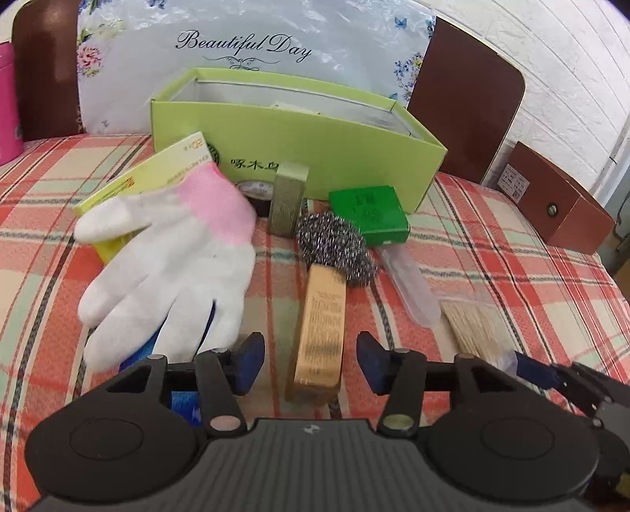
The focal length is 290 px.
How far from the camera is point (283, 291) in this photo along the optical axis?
0.662 ft

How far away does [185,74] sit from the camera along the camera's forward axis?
0.253 m

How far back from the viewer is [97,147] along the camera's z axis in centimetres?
27.7

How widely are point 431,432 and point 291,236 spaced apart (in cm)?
20.0

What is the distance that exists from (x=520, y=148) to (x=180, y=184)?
21.89 inches

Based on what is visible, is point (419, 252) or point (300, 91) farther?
point (300, 91)

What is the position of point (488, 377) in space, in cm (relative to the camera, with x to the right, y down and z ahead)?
(5.8, 3.6, 7.8)

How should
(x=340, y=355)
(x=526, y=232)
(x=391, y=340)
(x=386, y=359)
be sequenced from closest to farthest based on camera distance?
1. (x=386, y=359)
2. (x=340, y=355)
3. (x=391, y=340)
4. (x=526, y=232)

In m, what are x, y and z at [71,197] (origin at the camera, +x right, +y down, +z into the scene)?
(-0.235, -0.068, 0.209)

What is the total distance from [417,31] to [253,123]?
27.8cm

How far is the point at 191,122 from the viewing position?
0.672 ft

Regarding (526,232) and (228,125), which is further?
(526,232)

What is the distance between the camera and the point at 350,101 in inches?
13.44

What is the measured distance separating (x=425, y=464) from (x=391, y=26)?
0.422 meters

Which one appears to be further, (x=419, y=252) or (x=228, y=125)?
(x=419, y=252)

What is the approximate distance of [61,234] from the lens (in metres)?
0.181

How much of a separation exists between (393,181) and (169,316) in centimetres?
23.2

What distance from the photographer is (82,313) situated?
0.134 meters

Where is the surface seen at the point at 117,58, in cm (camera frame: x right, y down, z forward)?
(-25.1, -27.0, 24.3)

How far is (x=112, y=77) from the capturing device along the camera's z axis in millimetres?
260

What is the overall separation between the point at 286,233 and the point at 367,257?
0.074 m

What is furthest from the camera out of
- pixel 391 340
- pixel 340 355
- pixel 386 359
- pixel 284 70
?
pixel 284 70

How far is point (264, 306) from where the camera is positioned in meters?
0.190
